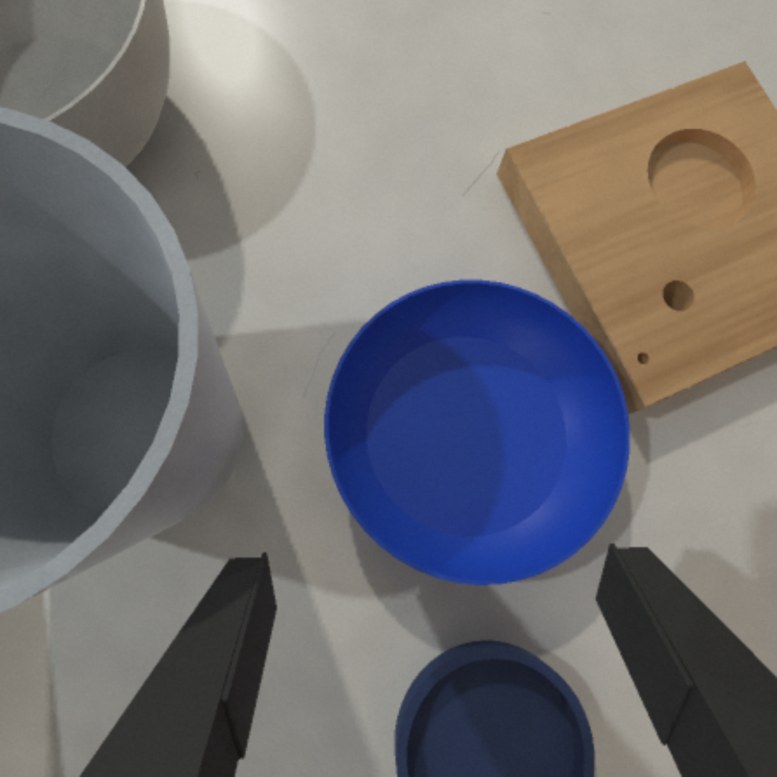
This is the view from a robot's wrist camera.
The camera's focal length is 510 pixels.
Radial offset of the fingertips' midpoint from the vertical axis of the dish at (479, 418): 4.4 cm
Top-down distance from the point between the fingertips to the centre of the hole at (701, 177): 16.8 cm
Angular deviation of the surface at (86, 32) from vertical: 49°
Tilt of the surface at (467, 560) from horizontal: 51°
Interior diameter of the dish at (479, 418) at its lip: 9.1 cm
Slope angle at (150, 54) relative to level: 86°
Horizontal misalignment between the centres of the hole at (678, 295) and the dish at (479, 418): 8.5 cm
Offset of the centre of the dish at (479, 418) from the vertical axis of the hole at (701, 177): 12.5 cm
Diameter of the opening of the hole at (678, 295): 1.1 cm
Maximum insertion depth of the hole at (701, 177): 0.7 cm
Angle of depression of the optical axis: 76°
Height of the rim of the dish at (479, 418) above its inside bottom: 1.8 cm
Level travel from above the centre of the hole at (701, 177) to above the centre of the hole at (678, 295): 4.8 cm
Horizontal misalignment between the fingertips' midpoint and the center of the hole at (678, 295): 12.5 cm
